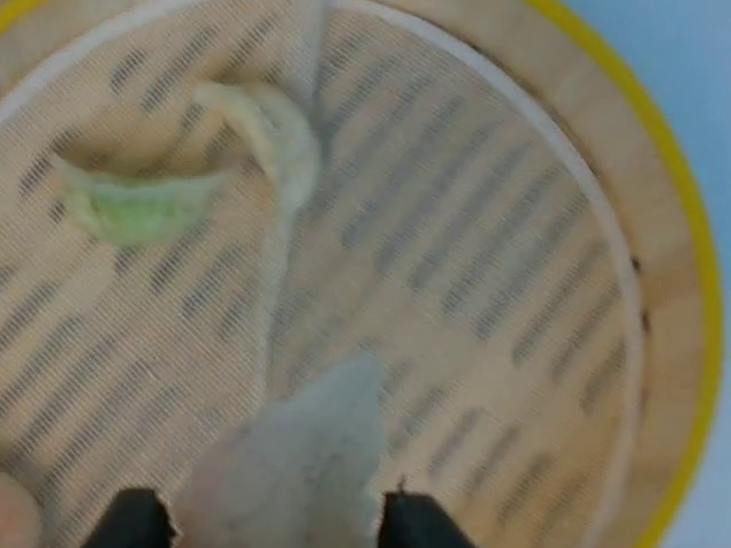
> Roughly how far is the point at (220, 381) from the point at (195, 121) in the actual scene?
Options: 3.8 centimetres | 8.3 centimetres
8.3 centimetres
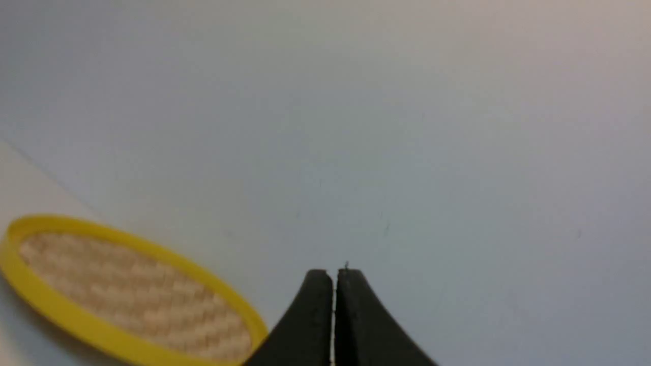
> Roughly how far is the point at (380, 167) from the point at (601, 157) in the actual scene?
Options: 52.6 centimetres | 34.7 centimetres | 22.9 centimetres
22.9 centimetres
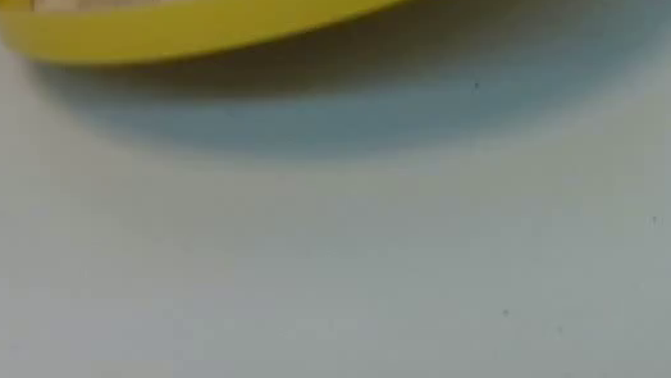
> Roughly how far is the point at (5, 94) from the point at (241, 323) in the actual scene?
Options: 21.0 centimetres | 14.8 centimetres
14.8 centimetres
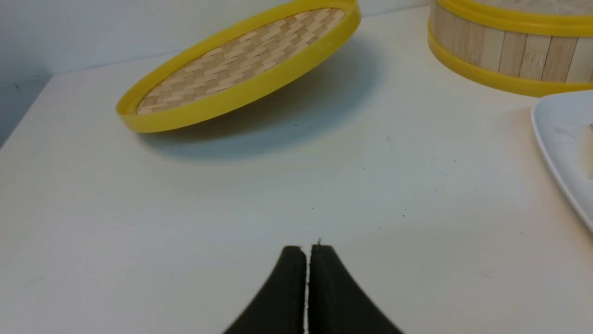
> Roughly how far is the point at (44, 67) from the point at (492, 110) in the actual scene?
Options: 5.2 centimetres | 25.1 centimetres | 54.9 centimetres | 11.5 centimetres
54.9 centimetres
